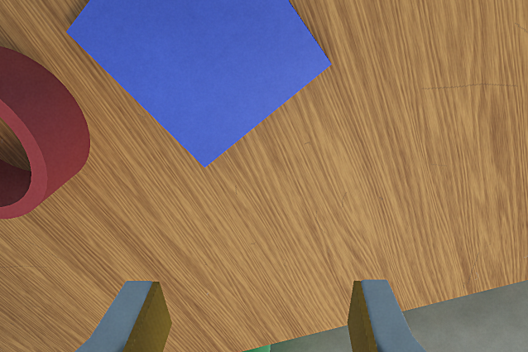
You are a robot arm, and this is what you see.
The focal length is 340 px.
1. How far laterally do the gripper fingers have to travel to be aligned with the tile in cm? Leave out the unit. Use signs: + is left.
+3.8
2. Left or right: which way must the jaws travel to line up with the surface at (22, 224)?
left
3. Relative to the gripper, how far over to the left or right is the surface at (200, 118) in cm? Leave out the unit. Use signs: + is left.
+4.4
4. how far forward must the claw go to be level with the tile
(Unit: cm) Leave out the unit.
13.0
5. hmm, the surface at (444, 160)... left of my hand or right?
right
